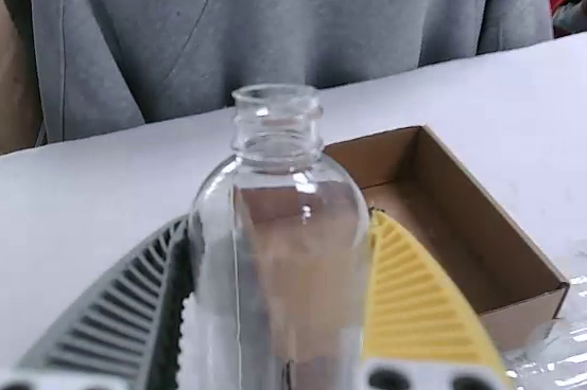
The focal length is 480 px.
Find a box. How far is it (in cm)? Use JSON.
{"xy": [409, 177], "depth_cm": 40.4}
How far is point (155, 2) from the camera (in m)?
0.47
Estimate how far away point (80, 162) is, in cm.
49.1
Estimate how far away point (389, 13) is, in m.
0.50
